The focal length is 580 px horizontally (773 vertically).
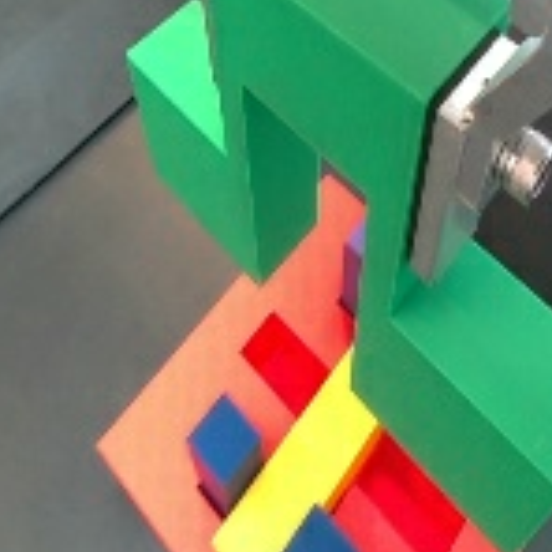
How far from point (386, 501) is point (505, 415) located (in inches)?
10.54

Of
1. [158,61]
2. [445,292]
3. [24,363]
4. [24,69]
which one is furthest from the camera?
[24,69]

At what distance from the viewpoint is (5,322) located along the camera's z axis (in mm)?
483

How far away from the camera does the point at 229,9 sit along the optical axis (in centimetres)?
13.5

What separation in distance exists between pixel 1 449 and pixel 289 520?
23.8 centimetres

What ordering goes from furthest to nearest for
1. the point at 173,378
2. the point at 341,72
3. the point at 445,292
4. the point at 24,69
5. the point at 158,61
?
the point at 24,69 → the point at 173,378 → the point at 158,61 → the point at 445,292 → the point at 341,72

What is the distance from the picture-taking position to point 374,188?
0.124 m

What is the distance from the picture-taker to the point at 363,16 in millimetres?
111

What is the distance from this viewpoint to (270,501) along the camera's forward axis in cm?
33.3

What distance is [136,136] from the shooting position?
22.07 inches

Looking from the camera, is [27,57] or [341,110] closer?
[341,110]

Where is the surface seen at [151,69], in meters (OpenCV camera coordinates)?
(-0.040, -0.051, 0.190)

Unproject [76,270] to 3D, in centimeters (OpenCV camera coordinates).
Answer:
(-16.9, -0.4, 50.1)

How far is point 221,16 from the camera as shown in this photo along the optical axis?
0.456ft

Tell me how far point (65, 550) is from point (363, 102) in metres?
0.374

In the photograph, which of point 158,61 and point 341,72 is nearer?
point 341,72

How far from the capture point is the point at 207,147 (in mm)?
180

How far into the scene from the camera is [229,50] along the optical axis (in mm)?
144

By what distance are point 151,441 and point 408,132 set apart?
0.309 metres

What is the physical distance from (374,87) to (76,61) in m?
0.503

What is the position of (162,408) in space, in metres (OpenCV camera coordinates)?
(-0.075, 0.066, 0.389)

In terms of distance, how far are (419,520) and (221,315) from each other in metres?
0.170

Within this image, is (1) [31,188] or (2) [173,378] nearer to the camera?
(2) [173,378]
